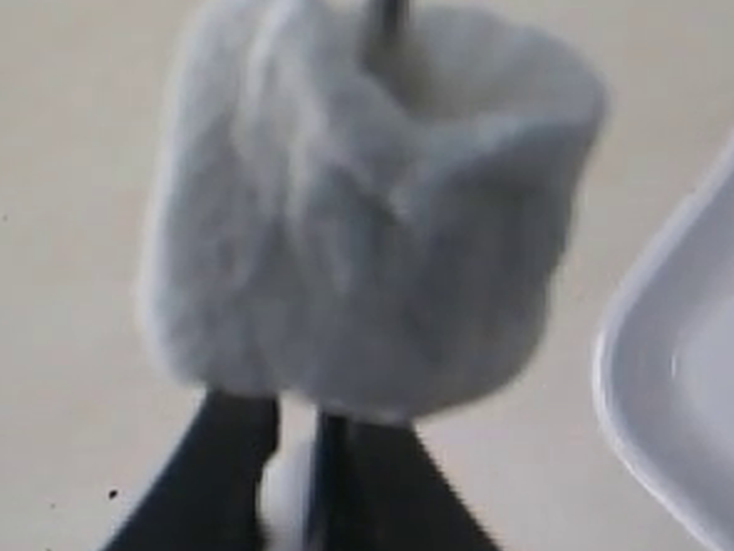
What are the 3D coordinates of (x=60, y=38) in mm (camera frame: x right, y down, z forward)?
(-139, -107, 541)

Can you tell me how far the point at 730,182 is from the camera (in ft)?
0.96

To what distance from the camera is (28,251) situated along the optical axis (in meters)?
0.52

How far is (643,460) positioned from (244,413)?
20.5cm

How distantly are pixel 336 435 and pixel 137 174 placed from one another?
0.39 m

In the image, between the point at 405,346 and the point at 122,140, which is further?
the point at 122,140

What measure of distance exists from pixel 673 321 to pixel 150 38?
271 mm

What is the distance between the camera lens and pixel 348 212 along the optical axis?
91mm

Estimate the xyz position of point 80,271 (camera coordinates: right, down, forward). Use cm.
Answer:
(-11.5, -0.1, 48.8)

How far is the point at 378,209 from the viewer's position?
0.09 meters

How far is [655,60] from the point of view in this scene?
0.32 metres

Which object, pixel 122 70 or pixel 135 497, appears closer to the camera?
pixel 135 497

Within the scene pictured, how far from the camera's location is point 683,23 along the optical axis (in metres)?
0.32

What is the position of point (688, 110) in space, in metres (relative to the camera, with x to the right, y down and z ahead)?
(0.082, -0.042, 0.315)

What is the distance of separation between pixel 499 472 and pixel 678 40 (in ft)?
0.40

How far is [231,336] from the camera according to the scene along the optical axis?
0.311 feet

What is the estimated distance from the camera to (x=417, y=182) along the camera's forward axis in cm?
9.0

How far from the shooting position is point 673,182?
0.31m

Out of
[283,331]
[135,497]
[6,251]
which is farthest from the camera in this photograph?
[6,251]

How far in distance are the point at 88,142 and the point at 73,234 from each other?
0.130 feet

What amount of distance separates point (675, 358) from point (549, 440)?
0.137ft

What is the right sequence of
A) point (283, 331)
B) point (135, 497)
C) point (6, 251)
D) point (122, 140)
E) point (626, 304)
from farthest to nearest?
point (6, 251), point (122, 140), point (135, 497), point (626, 304), point (283, 331)

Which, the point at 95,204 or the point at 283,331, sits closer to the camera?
the point at 283,331
